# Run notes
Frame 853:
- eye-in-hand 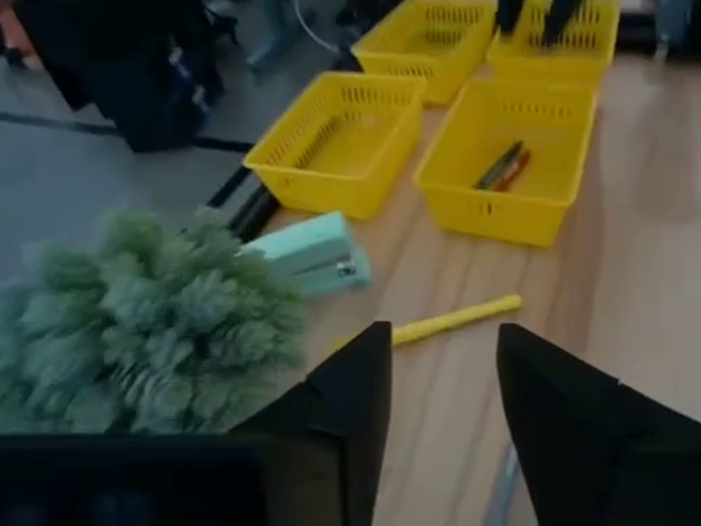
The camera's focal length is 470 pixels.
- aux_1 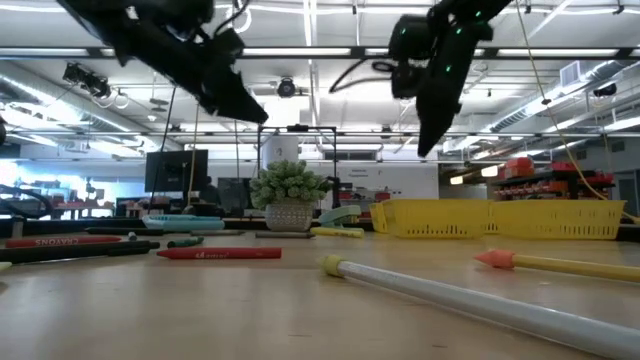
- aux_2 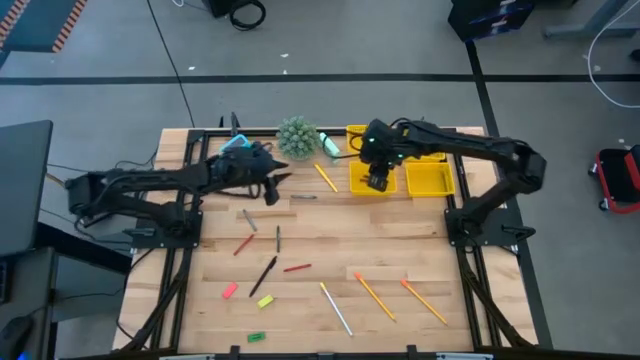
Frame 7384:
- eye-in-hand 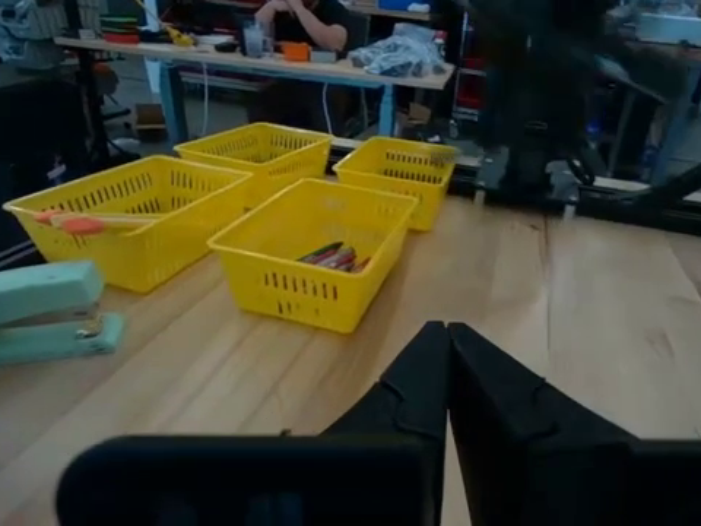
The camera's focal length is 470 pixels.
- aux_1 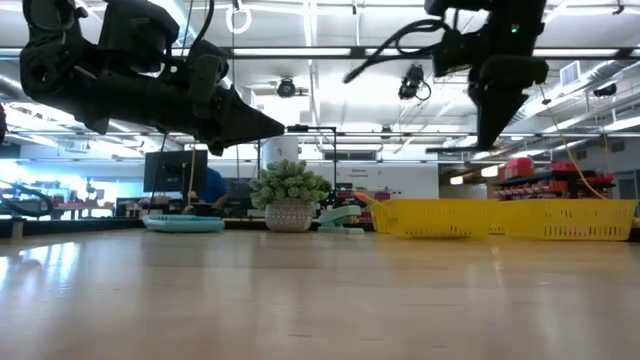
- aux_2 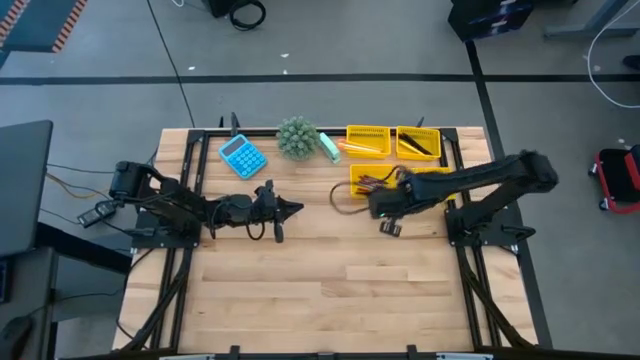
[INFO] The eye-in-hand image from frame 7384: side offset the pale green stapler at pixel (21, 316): 23.3 cm to the left
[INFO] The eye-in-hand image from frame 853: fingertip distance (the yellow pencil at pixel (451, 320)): 20.9 cm
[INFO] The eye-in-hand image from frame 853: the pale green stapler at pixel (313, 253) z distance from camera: 32.6 cm
